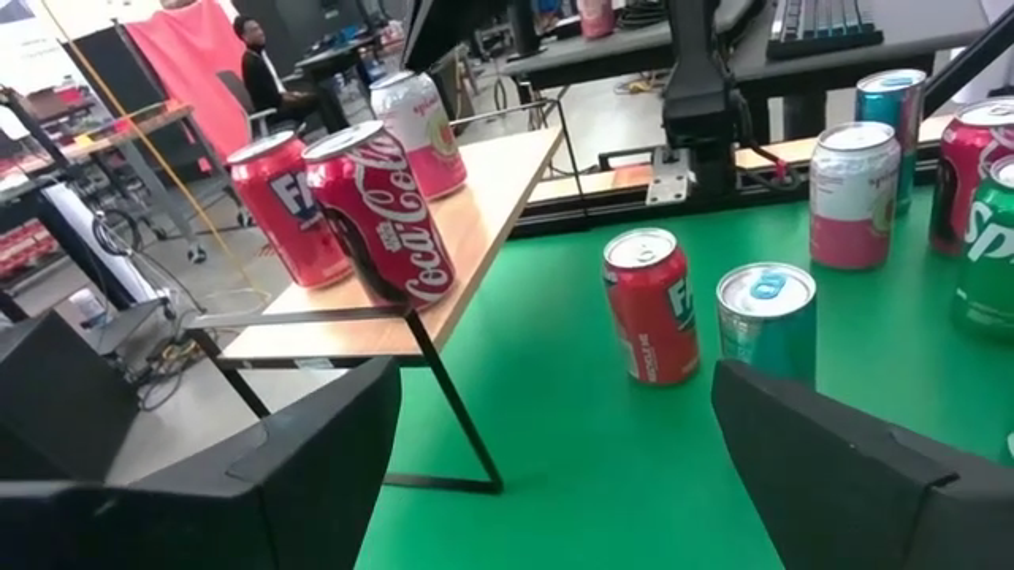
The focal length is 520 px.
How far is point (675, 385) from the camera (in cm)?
43.2
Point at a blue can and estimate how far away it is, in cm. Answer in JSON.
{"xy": [889, 92], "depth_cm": 46.4}
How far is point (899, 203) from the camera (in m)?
0.520
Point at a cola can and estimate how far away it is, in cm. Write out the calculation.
Location: (360, 181)
Edges: (341, 240), (422, 197)
Size in pixels = √((422 - 341)² + (240 - 197)²) = 92 px
Real size ≈ 5.7 cm
Depth = focal length · real size / size in pixels = 520 · 5.7 / 92 = 32.2 cm
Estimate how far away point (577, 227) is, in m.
0.715
